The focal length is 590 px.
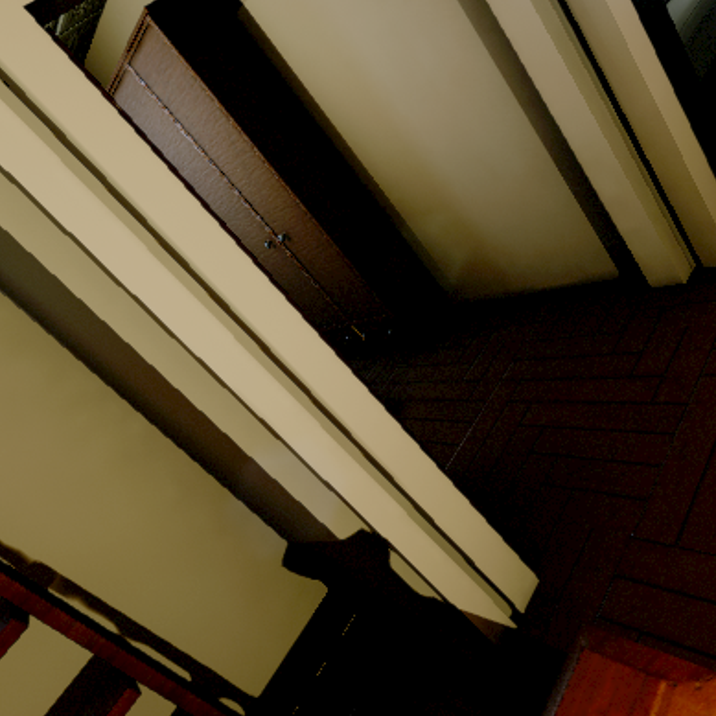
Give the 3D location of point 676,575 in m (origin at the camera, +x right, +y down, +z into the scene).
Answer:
(0.93, 0.63, 1.70)

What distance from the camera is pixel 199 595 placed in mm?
2092

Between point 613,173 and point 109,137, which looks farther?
point 613,173

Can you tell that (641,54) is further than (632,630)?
Yes

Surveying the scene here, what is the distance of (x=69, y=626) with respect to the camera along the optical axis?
1.35 meters

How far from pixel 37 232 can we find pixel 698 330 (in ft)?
7.66

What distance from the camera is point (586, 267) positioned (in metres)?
3.07

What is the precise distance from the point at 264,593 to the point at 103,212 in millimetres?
1544

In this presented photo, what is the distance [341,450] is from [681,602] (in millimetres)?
1050

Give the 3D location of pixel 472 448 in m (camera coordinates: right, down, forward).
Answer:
(0.54, 0.43, 2.75)

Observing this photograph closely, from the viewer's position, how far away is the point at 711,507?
1781mm

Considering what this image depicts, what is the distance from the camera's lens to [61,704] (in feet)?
6.03

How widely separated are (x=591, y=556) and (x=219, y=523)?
129cm

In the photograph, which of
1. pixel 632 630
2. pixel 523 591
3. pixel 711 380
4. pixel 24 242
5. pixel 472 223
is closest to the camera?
pixel 24 242

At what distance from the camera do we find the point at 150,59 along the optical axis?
10.6 feet

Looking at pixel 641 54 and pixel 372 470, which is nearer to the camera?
pixel 372 470

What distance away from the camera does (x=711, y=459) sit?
190cm

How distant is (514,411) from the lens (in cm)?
275

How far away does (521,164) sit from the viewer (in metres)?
2.83

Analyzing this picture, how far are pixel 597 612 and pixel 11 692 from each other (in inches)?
69.8

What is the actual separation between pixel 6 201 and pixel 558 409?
2155mm

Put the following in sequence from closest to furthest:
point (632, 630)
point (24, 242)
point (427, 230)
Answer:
point (24, 242) < point (632, 630) < point (427, 230)

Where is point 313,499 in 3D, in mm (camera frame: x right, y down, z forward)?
(-116, 379, 1571)
